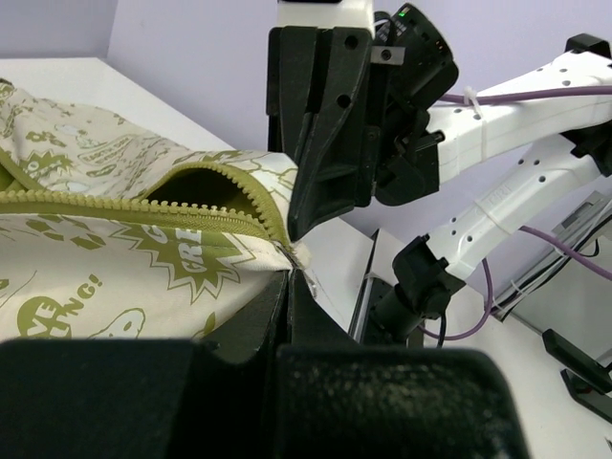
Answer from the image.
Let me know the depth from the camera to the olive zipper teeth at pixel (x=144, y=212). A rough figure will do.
5 inches
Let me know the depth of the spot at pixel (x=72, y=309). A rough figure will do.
5 inches
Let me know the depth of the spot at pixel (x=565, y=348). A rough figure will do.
32 inches
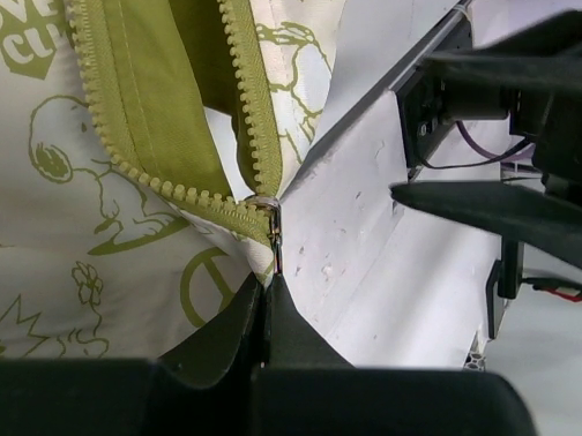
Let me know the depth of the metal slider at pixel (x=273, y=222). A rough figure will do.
5 inches
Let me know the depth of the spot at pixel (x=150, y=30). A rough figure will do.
6 inches
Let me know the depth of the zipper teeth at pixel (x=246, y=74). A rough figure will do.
5 inches
